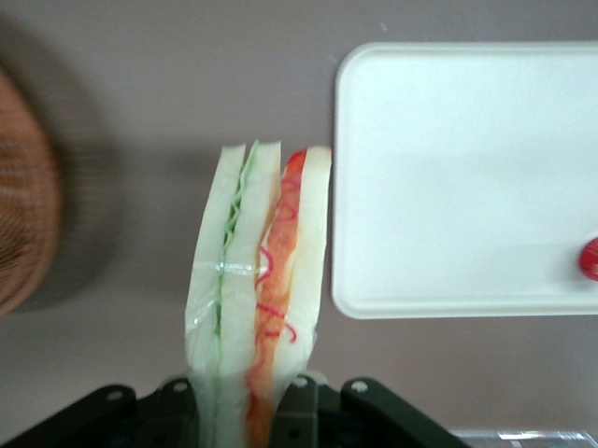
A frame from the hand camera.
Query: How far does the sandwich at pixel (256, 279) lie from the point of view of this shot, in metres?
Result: 0.124
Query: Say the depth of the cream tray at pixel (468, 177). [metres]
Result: 0.358
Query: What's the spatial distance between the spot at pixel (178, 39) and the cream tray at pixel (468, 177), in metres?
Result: 0.299
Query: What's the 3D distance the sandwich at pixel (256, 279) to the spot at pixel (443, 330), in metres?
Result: 0.355
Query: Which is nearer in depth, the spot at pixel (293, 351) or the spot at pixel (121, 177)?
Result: spot at pixel (293, 351)
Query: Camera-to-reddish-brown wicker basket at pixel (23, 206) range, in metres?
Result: 0.344
